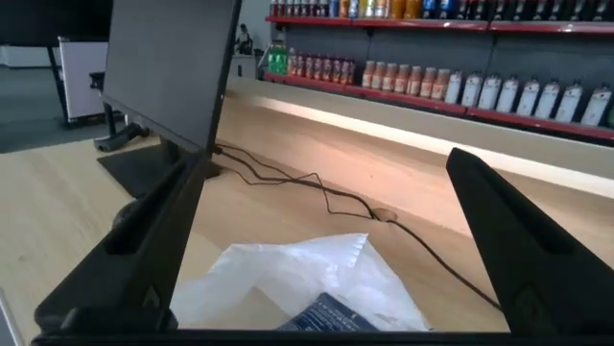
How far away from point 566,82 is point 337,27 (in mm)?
1406

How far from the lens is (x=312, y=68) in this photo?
219.6cm

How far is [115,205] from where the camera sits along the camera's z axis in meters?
0.52

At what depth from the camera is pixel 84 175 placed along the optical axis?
0.60m

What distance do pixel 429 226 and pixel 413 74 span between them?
1.58m

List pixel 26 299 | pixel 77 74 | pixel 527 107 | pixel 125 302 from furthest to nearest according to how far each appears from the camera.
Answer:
pixel 527 107 → pixel 77 74 → pixel 26 299 → pixel 125 302

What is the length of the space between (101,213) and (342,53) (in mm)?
2099

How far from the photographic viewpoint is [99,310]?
6.1 cm

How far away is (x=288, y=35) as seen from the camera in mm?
2490

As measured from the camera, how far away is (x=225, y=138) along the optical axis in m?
0.82

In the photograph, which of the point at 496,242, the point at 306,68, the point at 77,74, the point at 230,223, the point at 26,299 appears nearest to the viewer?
the point at 496,242

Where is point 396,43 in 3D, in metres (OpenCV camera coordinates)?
(0.597, -0.847, 2.042)

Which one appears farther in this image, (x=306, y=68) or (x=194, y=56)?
(x=306, y=68)

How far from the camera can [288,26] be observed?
8.069 feet

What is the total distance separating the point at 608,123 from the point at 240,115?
66.50 inches

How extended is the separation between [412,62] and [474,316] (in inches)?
76.39

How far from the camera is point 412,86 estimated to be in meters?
1.90

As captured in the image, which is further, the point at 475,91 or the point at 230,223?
the point at 475,91

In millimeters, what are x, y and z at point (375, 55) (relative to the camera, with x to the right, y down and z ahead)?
(482, -811, 2148)

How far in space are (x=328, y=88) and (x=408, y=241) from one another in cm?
182.5

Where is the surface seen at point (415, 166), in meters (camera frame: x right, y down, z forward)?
(0.189, -0.011, 0.536)

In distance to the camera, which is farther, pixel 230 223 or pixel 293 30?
pixel 293 30

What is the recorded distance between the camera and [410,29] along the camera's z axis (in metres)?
1.96
